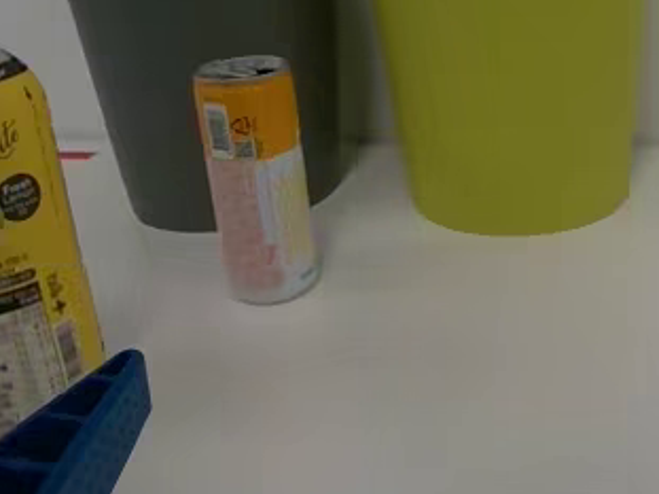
Q: For a two-finger grasp, how wide is the can located at (259, 179)? A rough figure will do.
A: Edge to edge, the can located at (259, 179) spans 0.05 m.
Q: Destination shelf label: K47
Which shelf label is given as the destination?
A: K47
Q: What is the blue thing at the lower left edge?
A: It looks like a ribbed blue gripper finger.
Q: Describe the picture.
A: A drink can stands on a white surface in front of a dark grey container and a yellow-green one, with a yellow drink package and a blue gripper finger at the left.
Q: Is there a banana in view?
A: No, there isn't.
Q: Find the distance between the item located at (9, 251) and the can located at (259, 179). A rough figure will do.
A: distance from the item located at (9, 251) to the can located at (259, 179) is roughly 0.13 m
